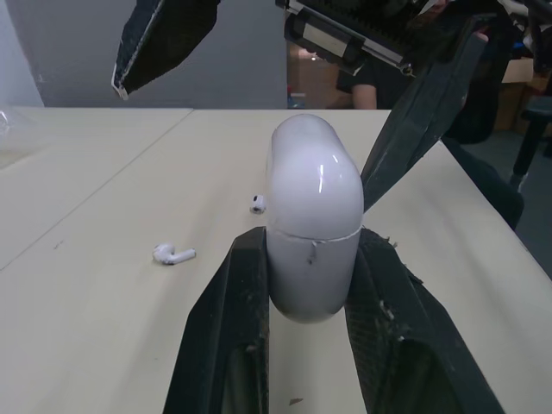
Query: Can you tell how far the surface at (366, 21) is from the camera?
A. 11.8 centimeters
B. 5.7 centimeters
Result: A.
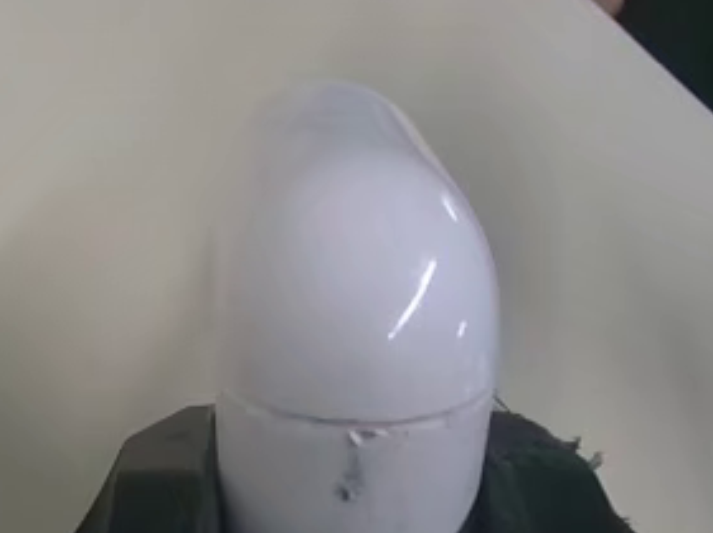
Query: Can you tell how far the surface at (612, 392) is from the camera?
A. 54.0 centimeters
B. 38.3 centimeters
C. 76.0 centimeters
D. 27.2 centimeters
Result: D.
